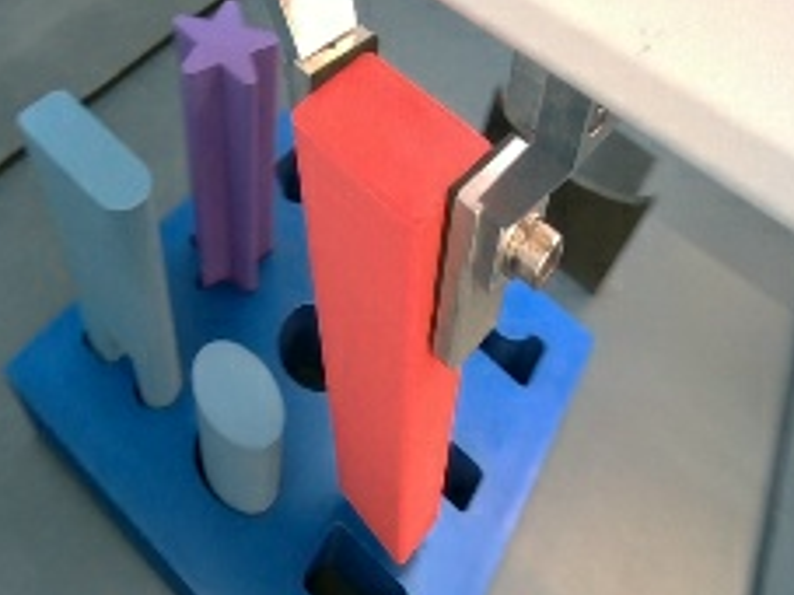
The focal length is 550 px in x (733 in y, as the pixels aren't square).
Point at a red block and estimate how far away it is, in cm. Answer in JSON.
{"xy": [379, 155], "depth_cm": 11.9}
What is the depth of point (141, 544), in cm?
25.8
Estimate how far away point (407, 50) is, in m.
0.50
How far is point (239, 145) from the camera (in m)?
0.24
